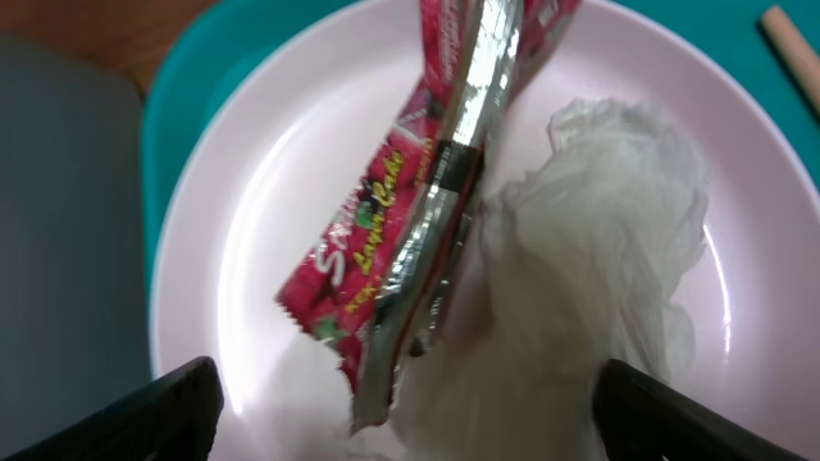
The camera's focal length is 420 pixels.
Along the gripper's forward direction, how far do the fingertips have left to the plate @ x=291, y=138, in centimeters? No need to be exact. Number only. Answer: 7
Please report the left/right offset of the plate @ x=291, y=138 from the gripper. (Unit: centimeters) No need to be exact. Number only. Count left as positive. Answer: 4
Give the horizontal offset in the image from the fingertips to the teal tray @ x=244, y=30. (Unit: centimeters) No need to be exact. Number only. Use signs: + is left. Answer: 6
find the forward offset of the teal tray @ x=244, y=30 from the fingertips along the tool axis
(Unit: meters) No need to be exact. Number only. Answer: 0.10
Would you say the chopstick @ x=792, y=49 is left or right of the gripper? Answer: right
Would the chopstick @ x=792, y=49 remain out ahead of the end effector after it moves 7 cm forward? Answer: Nope
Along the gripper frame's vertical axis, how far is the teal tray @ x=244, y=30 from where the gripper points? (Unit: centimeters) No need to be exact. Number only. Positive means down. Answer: -7
